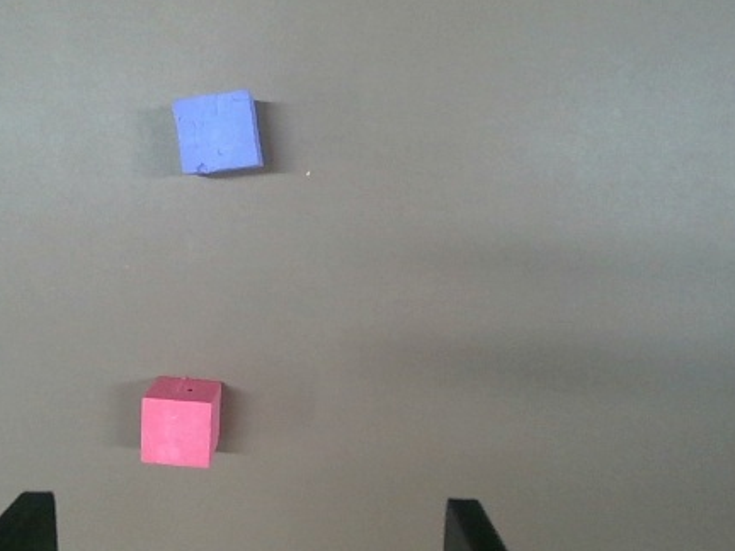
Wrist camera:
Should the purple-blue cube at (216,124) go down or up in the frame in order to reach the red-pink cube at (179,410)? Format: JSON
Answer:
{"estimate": "down"}
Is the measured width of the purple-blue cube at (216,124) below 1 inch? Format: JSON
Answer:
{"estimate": false}
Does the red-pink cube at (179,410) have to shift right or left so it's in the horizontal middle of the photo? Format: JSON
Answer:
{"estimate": "right"}
